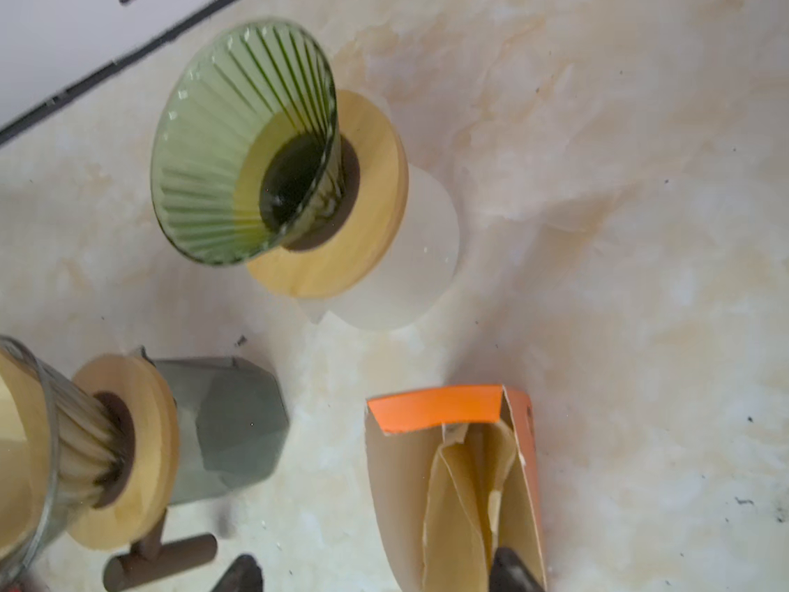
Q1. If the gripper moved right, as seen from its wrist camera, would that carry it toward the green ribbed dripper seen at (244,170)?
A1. no

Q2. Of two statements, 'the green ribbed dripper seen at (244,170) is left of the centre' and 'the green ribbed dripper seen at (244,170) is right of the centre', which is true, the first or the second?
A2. the first

